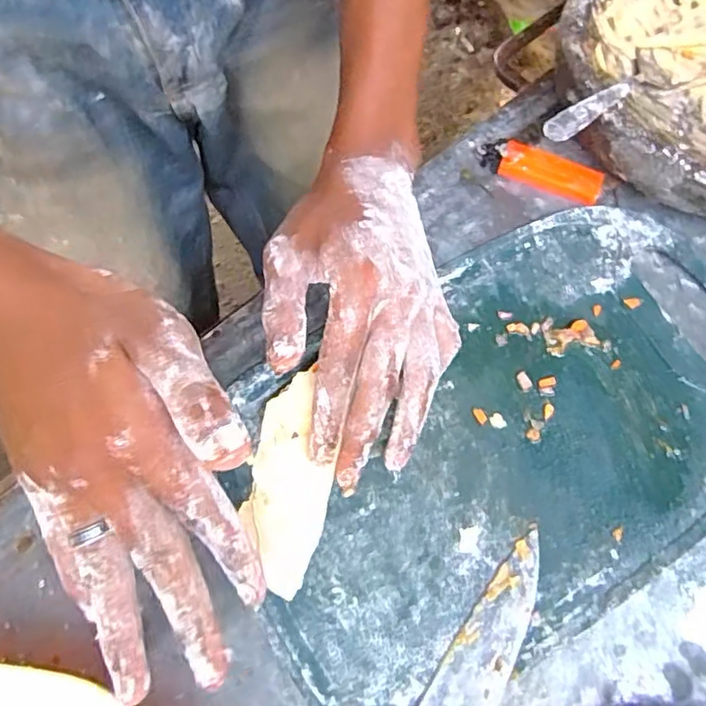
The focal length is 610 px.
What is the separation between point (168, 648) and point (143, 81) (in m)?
0.346

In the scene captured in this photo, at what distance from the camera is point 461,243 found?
36.0 centimetres

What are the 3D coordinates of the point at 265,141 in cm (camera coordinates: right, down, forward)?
(-8.1, -20.1, 55.9)

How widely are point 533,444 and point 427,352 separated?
75 mm

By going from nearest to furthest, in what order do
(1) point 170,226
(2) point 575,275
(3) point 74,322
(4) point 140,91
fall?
(3) point 74,322, (2) point 575,275, (4) point 140,91, (1) point 170,226

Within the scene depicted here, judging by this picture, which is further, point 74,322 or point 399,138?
point 399,138

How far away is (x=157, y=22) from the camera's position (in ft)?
1.235

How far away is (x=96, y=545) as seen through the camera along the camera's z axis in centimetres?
26.3

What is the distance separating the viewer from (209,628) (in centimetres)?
25.8

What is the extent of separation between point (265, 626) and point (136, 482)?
0.096 m

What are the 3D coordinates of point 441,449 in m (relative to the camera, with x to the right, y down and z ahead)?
(0.046, 0.048, 0.318)

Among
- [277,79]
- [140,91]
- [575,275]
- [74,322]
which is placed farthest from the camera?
[277,79]

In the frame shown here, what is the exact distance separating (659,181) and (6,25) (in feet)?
1.279

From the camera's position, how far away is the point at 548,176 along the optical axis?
0.364 metres

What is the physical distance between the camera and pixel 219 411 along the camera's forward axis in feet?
0.770

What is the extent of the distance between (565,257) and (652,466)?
0.124 m

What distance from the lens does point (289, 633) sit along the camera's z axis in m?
0.296

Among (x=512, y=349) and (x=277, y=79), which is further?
(x=277, y=79)

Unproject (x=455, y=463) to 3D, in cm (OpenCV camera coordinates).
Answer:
(5.3, 5.5, 31.6)

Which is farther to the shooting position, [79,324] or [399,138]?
[399,138]

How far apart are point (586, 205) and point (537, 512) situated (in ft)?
0.604

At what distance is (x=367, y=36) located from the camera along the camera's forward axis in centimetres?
30.9

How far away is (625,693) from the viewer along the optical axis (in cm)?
28.2
